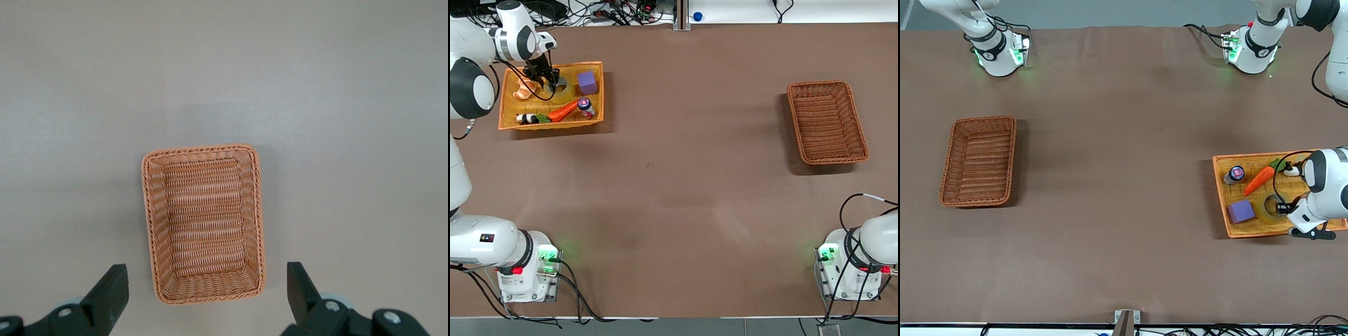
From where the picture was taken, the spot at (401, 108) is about 622 millimeters away.
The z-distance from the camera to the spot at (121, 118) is 607 millimeters.
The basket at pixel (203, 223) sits 637 millimeters from the camera.
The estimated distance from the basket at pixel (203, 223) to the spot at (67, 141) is 361 millimeters.
